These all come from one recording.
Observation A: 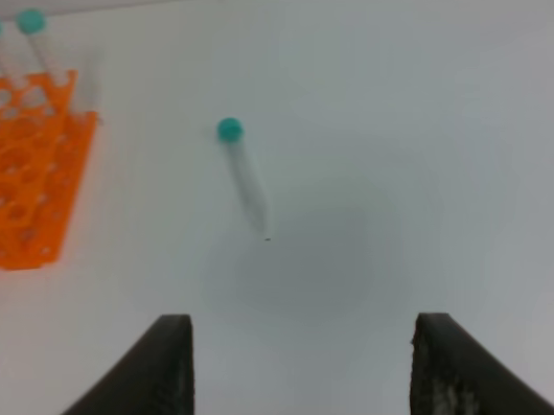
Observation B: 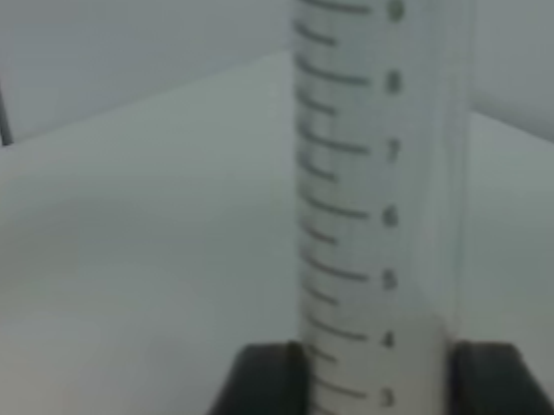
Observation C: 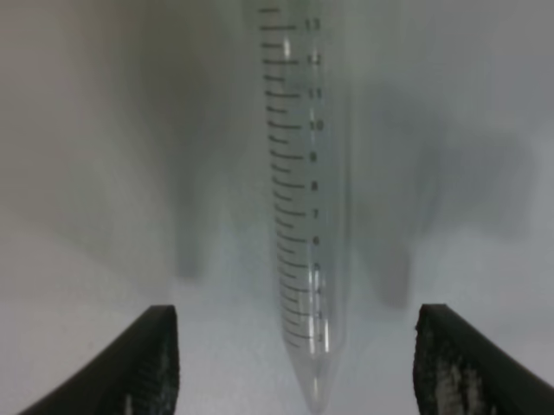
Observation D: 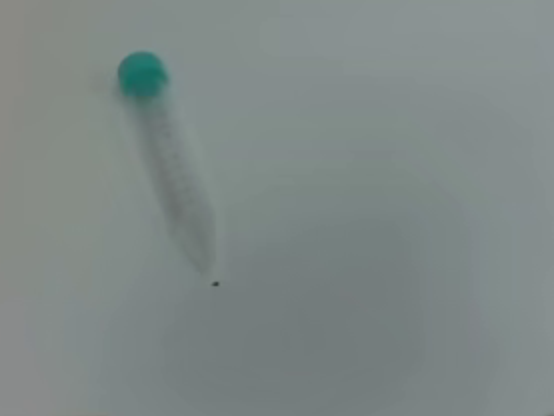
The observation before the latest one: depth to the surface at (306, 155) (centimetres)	12.4
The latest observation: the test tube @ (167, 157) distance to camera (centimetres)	50.6
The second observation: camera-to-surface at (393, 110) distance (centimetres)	10.0
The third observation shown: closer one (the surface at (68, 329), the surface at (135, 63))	surface at (135, 63)
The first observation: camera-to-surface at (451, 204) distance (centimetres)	45.7
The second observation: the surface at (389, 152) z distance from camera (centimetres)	10.2
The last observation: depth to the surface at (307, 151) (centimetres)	49.8
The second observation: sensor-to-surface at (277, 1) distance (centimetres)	92.0
